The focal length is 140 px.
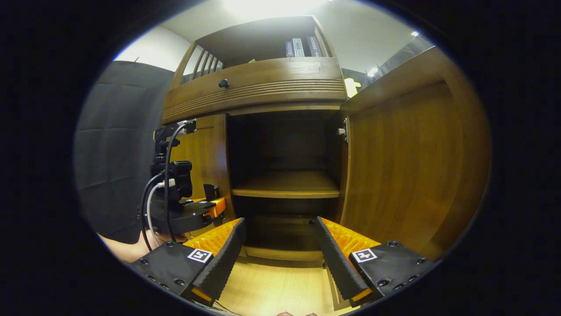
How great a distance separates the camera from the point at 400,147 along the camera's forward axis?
0.110 m

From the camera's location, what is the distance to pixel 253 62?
0.912ft

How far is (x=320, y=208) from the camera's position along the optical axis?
0.694 metres

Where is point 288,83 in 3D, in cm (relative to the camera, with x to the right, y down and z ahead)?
(1.6, -20.0, 27.2)

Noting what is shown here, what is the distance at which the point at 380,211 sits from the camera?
14.4 centimetres

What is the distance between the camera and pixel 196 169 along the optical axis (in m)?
0.336

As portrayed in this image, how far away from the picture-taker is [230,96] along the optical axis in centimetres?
29.6

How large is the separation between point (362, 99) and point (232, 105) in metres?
0.275

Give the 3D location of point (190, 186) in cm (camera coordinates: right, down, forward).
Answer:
(-17.4, 5.5, 22.5)

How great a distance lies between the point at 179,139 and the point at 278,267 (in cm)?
63.0

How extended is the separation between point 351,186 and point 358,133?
0.395 feet

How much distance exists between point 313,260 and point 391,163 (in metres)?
0.559

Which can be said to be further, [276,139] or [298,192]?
[276,139]

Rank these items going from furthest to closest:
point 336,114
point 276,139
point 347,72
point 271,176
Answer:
1. point 347,72
2. point 276,139
3. point 271,176
4. point 336,114

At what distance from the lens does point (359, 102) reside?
7.28 inches

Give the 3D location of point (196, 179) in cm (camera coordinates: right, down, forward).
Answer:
(-23.8, 5.8, 34.1)

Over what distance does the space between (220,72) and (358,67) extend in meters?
1.248

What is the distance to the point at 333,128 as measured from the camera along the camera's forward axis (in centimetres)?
39.0

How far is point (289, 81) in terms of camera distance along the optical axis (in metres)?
0.271

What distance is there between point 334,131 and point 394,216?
0.324 meters

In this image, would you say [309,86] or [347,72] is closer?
[309,86]

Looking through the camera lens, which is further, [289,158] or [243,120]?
[289,158]

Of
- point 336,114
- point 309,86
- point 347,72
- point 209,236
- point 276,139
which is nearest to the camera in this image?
point 209,236
